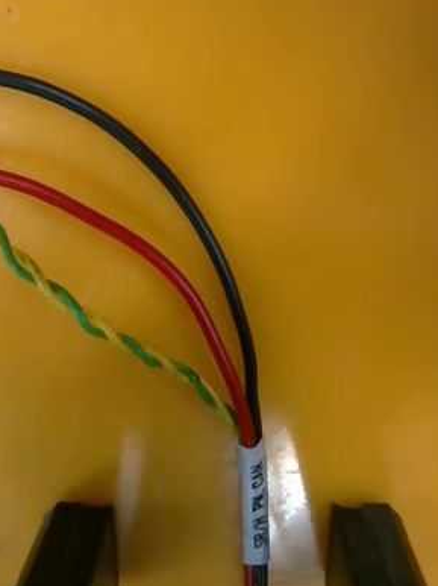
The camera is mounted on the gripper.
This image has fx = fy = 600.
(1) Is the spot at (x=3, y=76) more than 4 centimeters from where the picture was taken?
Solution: yes
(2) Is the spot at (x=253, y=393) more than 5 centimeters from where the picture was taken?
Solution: yes
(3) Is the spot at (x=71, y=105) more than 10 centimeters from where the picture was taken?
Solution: no
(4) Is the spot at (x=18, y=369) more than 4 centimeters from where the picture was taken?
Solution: yes
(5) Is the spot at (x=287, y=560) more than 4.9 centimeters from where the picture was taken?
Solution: yes
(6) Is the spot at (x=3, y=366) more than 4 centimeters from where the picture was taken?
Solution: yes
